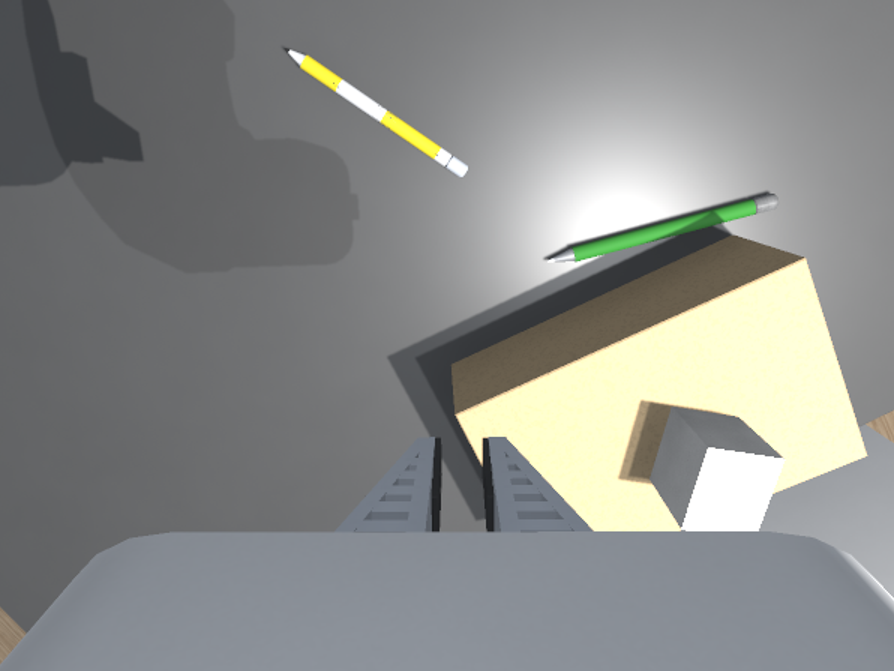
Q: The block at column 714, row 472: lateral and vertical shift needed to align the TCP? Use a full sentence.
A: Along its own axes, the gripper should go toward the block at column 714, row 472 by 11 cm to the right and 7 cm down.
Q: Specify the displacement of the fingertips to the pen at column 669, row 228, resolved along the gripper's left-right, up-down and forward-back axes. Use a full sentence.
A: The fingertips will meet the pen at column 669, row 228 after a gripper-frame move of 12 cm to the right, 2 cm up and 24 cm forward.
Q: How far in the gripper's pointing direction does the box at column 654, row 361 lie beyond the fingertips? Use a full sentence.
A: Ignoring sideways offset, the box at column 654, row 361 is ahead of the fingertips along the gripper's pointing direction by 17 cm.
Q: Looking down the gripper's axis, how far ahead of the tips is the spot at pixel column 102, row 68? Use a full sentence.
A: Along where the gripper points, the separation between its tips and the spot at pixel column 102, row 68 is 24 cm.
Q: In the wrist view, how should the gripper be shifted to sit in line with the pen at column 378, row 113? Use a full sentence.
A: To aim the arm at the pen at column 378, row 113, jog it 4 cm to the left and 8 cm up.
Q: Tell me how to nudge the arm so it's aiming right at the spot at pixel column 102, row 68. Use a full sentence.
A: To face the spot at pixel column 102, row 68 head-on, the hand should translate 19 cm to the left and 10 cm up.
Q: Please find the distance between the spot at pixel column 810, row 416 and the gripper's fingertips. Use a full sentence.
A: The spot at pixel column 810, row 416 sits 26 cm from the gripper's fingertips.
Q: Say whether the spot at pixel column 413, row 359 is less than 40 cm from the pincer tips. Answer yes or no.
A: yes
